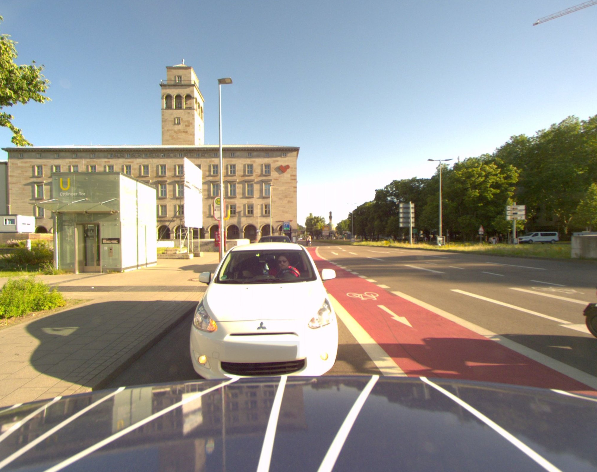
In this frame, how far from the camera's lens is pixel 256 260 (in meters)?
4.01

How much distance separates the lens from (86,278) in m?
10.4

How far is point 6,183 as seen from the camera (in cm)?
5518

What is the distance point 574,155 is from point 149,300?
79225 mm

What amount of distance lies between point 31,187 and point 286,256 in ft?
240

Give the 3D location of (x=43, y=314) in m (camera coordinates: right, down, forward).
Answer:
(-5.20, 1.60, 5.21)

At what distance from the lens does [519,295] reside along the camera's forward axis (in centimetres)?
728

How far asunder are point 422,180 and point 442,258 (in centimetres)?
6510

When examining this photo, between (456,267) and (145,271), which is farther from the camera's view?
(456,267)

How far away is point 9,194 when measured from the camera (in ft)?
182

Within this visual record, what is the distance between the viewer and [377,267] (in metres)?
14.0

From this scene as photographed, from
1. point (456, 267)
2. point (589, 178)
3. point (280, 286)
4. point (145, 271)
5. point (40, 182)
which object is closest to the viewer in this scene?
point (280, 286)

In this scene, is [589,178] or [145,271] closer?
[145,271]

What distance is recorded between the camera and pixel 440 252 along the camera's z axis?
22.0 meters

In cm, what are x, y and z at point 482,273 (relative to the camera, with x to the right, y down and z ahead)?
(722, 149, 1109)

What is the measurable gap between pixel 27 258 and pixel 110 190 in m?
6.92

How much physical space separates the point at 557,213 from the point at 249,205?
224 ft

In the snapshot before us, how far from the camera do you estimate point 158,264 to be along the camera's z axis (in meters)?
15.2

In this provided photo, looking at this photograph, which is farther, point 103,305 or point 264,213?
point 264,213

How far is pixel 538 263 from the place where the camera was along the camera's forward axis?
13601mm

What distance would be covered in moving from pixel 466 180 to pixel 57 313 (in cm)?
6515

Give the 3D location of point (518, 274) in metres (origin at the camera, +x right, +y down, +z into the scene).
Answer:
(8.23, 1.44, 10.65)

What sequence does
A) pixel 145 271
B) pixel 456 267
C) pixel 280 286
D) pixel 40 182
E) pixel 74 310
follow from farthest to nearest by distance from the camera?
pixel 40 182
pixel 456 267
pixel 145 271
pixel 74 310
pixel 280 286
